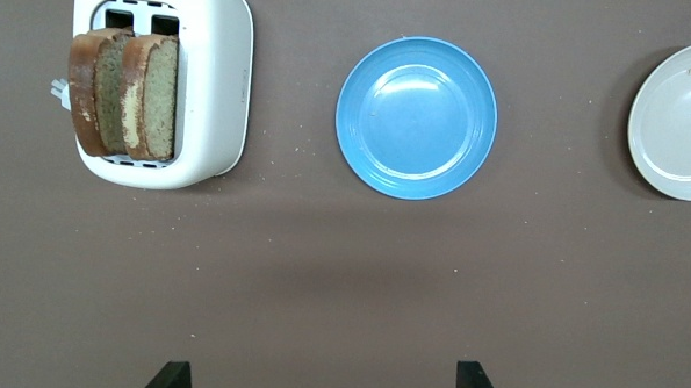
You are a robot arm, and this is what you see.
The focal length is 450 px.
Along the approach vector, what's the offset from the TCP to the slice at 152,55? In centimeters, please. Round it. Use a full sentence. Measured along the approach axis, the fingertips are short of the slice at 152,55 by 21 cm.
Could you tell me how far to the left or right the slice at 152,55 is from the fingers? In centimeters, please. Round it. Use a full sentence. The lateral offset of the slice at 152,55 from the gripper fingertips is 15 cm to the left.
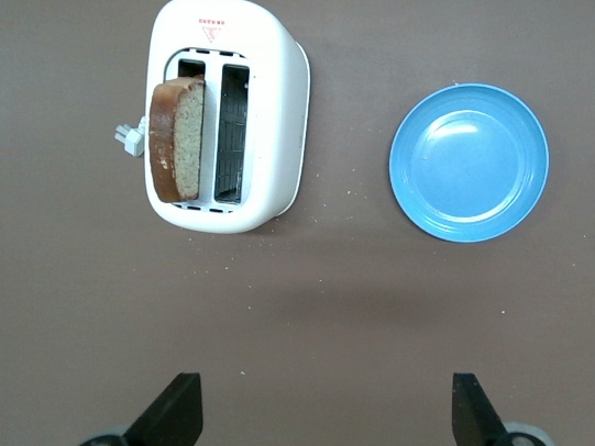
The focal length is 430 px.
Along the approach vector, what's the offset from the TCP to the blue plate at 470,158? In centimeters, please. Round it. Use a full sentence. Measured along the approach axis, the fingertips are short of the blue plate by 40 cm.
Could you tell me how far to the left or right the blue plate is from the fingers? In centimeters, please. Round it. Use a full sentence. The lateral offset of the blue plate from the gripper fingertips is 16 cm to the right.
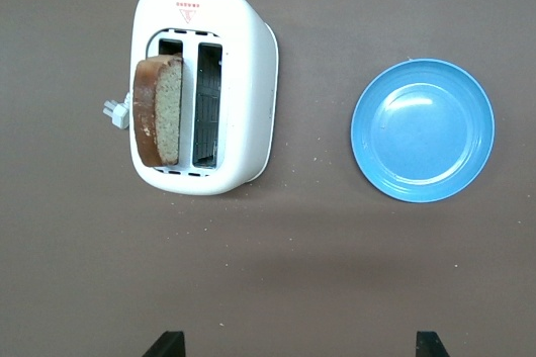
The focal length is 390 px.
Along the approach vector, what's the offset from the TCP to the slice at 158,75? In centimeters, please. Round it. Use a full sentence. Measured along the approach axis, the fingertips are short of the slice at 158,75 by 19 cm.
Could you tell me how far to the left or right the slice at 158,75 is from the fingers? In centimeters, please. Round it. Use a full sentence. The lateral offset of the slice at 158,75 from the gripper fingertips is 14 cm to the left.
